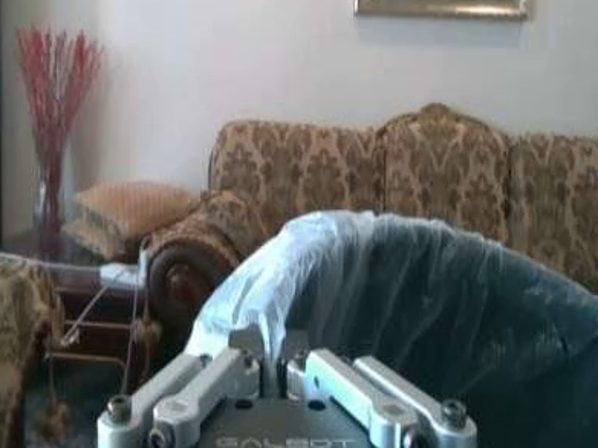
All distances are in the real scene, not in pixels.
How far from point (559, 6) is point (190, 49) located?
1.754 m

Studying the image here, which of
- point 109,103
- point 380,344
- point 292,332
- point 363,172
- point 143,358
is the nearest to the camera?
point 292,332

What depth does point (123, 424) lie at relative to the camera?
125mm

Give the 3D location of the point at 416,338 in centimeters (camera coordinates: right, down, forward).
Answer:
(6.1, 4.5, 27.8)

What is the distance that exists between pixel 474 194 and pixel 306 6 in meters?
1.003

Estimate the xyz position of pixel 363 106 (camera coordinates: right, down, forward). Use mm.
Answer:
(302, -436, 2431)

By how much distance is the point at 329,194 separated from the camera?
2136 mm

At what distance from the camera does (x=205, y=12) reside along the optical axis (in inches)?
92.68

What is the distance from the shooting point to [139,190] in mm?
2037

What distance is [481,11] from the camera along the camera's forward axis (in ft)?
7.858

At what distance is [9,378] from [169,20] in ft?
5.499

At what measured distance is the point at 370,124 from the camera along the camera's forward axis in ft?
8.007

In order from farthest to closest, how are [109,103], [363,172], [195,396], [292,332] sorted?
[109,103] → [363,172] → [292,332] → [195,396]

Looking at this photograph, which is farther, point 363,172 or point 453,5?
point 453,5

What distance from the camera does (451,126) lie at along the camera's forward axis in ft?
7.322

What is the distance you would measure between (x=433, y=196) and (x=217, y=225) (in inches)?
37.94

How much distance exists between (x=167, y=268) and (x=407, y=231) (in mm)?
1363

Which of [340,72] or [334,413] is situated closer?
[334,413]

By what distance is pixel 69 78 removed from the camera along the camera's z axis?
2.262 metres

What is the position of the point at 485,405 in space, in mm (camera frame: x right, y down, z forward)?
(96, 71, 278)

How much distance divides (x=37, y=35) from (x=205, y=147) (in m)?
0.871

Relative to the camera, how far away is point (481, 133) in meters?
2.225

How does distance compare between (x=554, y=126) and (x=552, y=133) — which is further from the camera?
(x=554, y=126)
